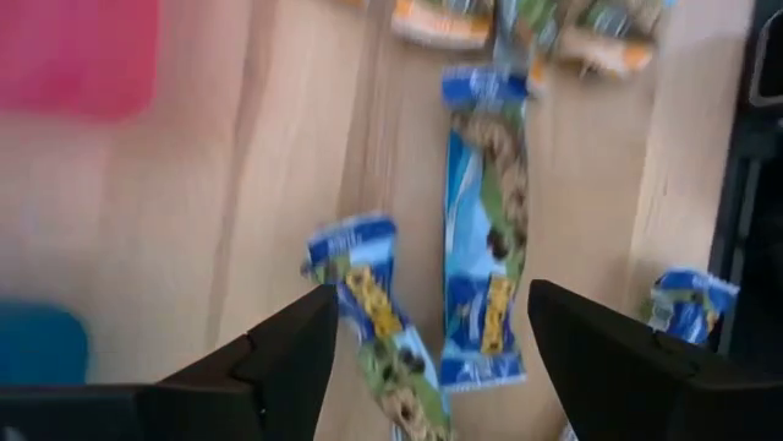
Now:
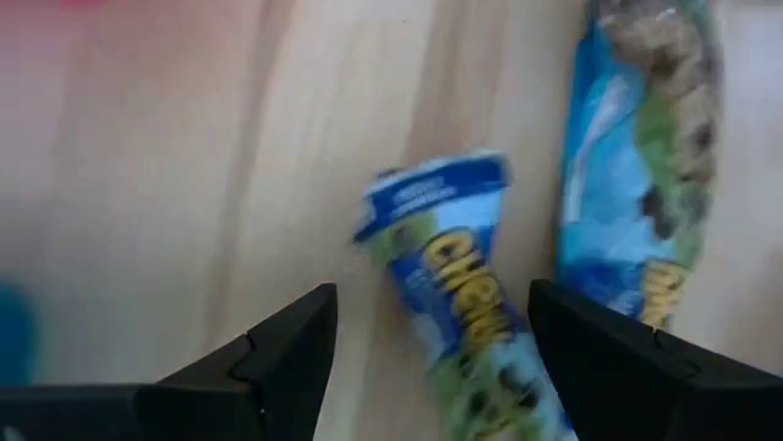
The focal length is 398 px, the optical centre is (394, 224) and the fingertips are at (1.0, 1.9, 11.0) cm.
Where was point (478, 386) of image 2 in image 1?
[387, 361]
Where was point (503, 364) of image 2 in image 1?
[398, 346]
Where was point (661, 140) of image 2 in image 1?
[495, 199]
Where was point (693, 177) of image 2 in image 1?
[515, 221]
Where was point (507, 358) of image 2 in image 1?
[400, 342]
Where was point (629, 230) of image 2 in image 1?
[481, 255]
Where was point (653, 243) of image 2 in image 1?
[495, 263]
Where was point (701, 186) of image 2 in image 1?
[520, 226]
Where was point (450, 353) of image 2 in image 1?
[367, 341]
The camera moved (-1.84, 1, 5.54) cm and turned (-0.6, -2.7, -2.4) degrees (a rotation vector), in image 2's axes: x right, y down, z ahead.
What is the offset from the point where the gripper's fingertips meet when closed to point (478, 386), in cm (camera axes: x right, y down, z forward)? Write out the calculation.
Same point in image 1: (387, 361)
Lens distortion: small
Corrected for the turn = (387, 361) rotated by (0.6, 2.7, 2.4) degrees = (400, 356)
Parallax in x = 400 - 478 = -78 px
Pixels from centre = 400 - 394 = 6 px
Depth = (focal length * move right - pixels from centre * move ahead) / parallax = (398 * (-1.84) - 6 * 5.54) / (-78) = (-732.32 - 33.24) / (-78) = -765.56 / (-78) = 9.8 cm
Right of the camera = (x - centre x) * depth / focal length = (478 - 394) * 9.8 / 398 = 2.1 cm
Down from the camera = (y - centre y) * depth / focal length = (386 - 224) * 9.8 / 398 = 4.0 cm
From the fingertips = (right, down, depth) - fingertips = (2.1, 4.0, 9.8) - (1.0, 1.9, 11.0) = (1.1, 2.1, -1.2) cm
Between the fingers? maybe
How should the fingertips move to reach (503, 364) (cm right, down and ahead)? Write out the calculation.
Same point in image 1: (398, 346)
Lens distortion: small
Corrected for the turn = (398, 346) rotated by (0.6, 2.7, 2.4) degrees = (412, 342)
Parallax in x = 412 - 503 = -91 px
Pixels from centre = 412 - 394 = 18 px
Depth = (focal length * move right - pixels from centre * move ahead) / parallax = (398 * (-1.84) - 18 * 5.54) / (-91) = (-732.32 - 99.72) / (-91) = -832.04 / (-91) = 9.1 cm
Right of the camera = (x - centre x) * depth / focal length = (503 - 394) * 9.1 / 398 = 2.5 cm
Down from the camera = (y - centre y) * depth / focal length = (364 - 224) * 9.1 / 398 = 3.2 cm
From the fingertips = (right, down, depth) - fingertips = (2.5, 3.2, 9.1) - (1.0, 1.9, 11.0) = (1.5, 1.3, -1.9) cm
Between the fingers? yes
